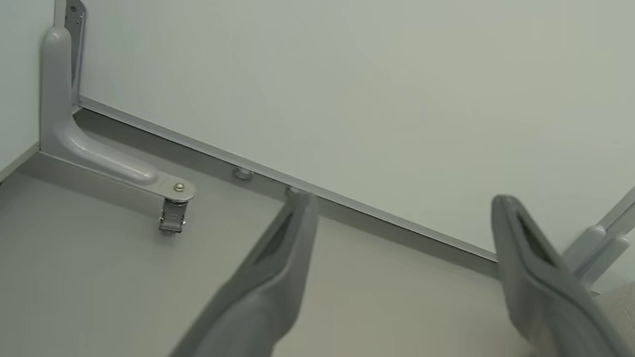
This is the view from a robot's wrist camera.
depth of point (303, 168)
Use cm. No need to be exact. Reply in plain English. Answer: Relative to the camera, point (303, 168) sits at a depth of 78 cm.
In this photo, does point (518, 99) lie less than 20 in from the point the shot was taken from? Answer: no
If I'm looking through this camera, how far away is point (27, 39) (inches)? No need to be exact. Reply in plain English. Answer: In this image, the depth of point (27, 39) is roughly 21 in.
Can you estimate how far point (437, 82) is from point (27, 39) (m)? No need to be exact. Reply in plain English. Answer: The real-world distance between point (27, 39) and point (437, 82) is approximately 0.53 m.
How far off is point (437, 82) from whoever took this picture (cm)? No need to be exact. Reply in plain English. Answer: The distance between the lens and point (437, 82) is 66 cm.
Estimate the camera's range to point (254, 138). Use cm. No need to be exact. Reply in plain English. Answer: The z-distance from the camera to point (254, 138) is 76 cm.
